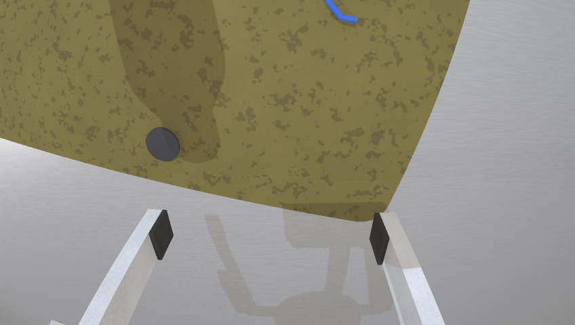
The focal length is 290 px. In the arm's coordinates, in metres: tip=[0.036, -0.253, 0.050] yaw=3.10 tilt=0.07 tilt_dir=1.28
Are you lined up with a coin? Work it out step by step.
Coin: at (163, 144)
Where the gripper would land: (275, 168)
Offset right in the picture ≈ -0.067 m
Offset up in the picture ≈ 0.017 m
Picture right, in the arm's axes = (cos(yaw), sin(yaw)) = (cos(3.10), sin(3.10)) = (-0.999, 0.042)
Picture up, in the arm's axes = (-sin(yaw), cos(yaw)) = (-0.042, -0.999)
Move = offset right * picture right + offset up * picture up = -0.067 * (-0.999, 0.042) + 0.017 * (-0.042, -0.999) = (0.066, -0.020) m
Goal = tip + move = (0.036, -0.253) + (0.066, -0.020) = (0.102, -0.273) m
Length of the move = sqrt(0.066^2 + (-0.020)^2) = 0.069 m
Lined up (within 0.02 m)? 0.069 >= 0.02, so no
